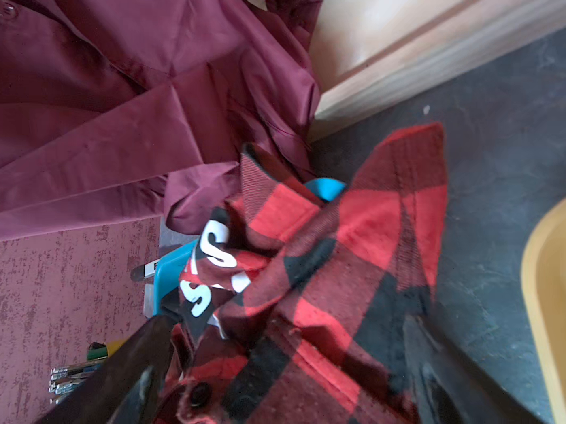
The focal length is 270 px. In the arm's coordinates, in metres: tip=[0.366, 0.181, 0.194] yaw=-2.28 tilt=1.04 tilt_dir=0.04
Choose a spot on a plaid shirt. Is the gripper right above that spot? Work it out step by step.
Plaid shirt: pixel (305, 277)
Going straight down, the gripper lands at: (379, 306)
Error right in the image ≈ -0.043 m
Error up in the image ≈ 0.010 m
Image right, in the arm's axes = (cos(yaw), sin(yaw)) = (cos(-2.28), sin(-2.28)) = (-0.651, -0.759)
Image up, in the arm's axes = (-sin(yaw), cos(yaw)) = (0.759, -0.651)
Move = error right × image right + error up × image up = -0.043 × (-0.651, -0.759) + 0.010 × (0.759, -0.651) = (0.036, 0.026) m
Goal = tip + move = (0.366, 0.181) + (0.036, 0.026) = (0.402, 0.207) m
Distance to move = √(0.036² + 0.026²) = 0.044 m
Lined up (within 0.02 m)? 0.044 ≥ 0.02, so no
